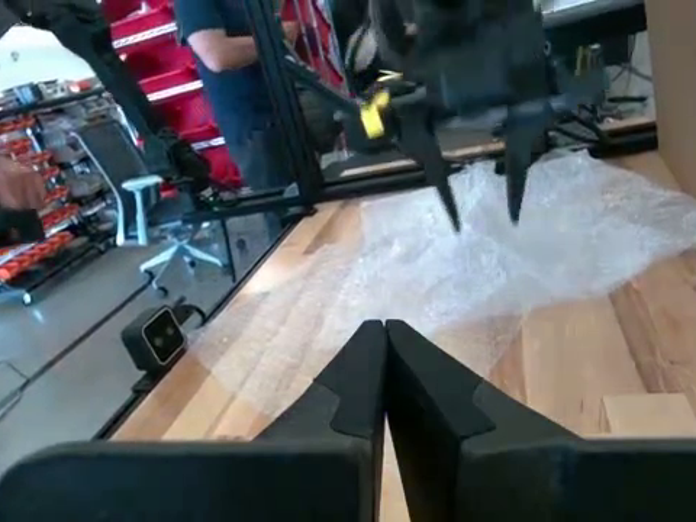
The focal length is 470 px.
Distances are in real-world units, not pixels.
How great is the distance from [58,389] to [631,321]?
2406 millimetres

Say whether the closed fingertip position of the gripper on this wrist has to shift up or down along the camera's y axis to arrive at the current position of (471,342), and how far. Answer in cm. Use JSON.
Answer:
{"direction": "down", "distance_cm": 4.4}

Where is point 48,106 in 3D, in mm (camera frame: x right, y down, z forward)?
(-2154, -1111, 3354)

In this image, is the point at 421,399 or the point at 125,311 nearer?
the point at 421,399

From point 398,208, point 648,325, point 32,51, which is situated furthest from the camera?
point 32,51

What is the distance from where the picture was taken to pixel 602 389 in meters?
0.292

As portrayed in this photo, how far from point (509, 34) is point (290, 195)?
0.572m

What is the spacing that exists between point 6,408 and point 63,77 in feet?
8.394

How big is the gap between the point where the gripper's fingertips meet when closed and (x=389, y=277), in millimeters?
388

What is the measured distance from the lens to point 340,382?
0.073m

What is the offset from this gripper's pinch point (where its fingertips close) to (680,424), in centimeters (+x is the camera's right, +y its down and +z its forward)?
(17.2, 7.0, 14.7)

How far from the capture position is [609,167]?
566 mm

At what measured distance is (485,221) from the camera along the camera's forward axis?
0.552m

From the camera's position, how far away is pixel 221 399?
1.260 feet

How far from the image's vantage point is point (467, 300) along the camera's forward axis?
0.418 metres

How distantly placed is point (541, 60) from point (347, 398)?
0.283m

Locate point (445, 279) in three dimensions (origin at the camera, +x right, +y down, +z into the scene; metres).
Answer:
(0.095, 0.018, 0.461)

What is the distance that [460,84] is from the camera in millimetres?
294

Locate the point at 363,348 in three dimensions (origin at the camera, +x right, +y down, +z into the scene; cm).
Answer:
(0.3, 1.6, 8.8)

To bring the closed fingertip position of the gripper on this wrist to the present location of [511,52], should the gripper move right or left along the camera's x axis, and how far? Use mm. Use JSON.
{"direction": "right", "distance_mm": 88}

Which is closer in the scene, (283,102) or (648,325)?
(648,325)

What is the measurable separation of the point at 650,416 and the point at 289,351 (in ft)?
0.894

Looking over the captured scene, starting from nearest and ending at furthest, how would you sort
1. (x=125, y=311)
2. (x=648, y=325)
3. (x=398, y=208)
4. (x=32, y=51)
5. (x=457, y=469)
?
(x=457, y=469) < (x=648, y=325) < (x=398, y=208) < (x=125, y=311) < (x=32, y=51)

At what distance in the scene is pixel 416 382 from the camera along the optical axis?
0.076 m

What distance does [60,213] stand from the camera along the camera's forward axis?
354.1cm

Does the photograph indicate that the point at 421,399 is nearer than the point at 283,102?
Yes

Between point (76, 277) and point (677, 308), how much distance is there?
3.883 meters
